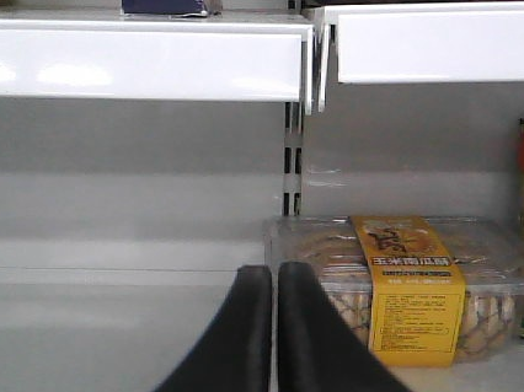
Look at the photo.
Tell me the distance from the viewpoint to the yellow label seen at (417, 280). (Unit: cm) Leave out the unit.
47.9
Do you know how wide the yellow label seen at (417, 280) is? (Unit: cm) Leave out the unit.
7.1
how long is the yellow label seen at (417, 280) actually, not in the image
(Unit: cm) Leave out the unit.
14.2
